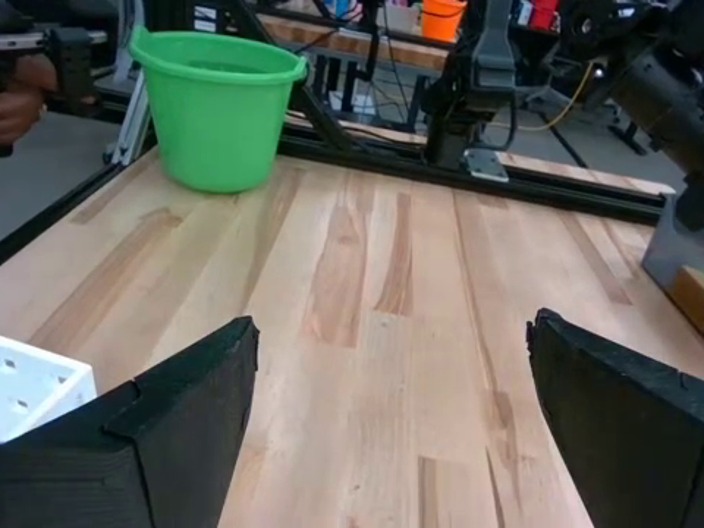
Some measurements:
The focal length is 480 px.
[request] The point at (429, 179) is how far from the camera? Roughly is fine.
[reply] Roughly 62cm.
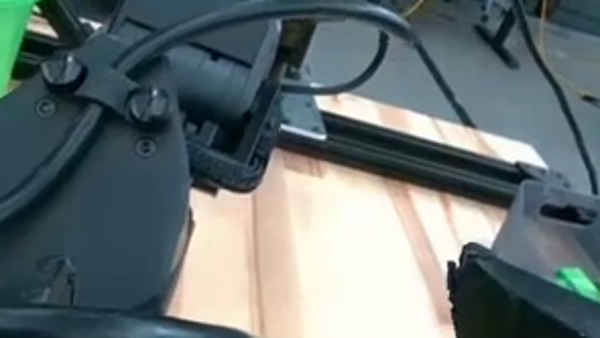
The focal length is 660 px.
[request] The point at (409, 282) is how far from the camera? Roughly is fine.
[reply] Roughly 54cm.
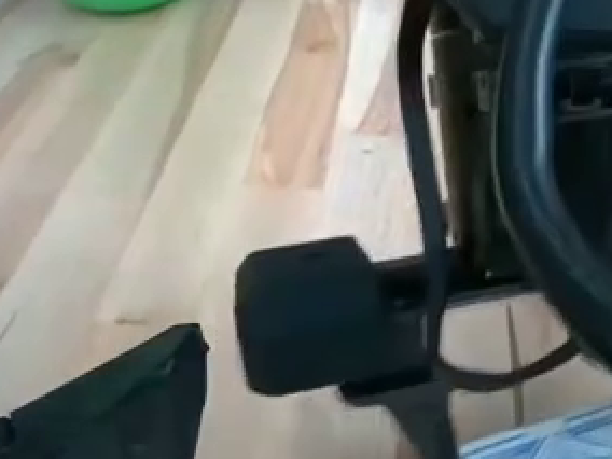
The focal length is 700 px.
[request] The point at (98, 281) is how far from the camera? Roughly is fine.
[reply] Roughly 32cm.
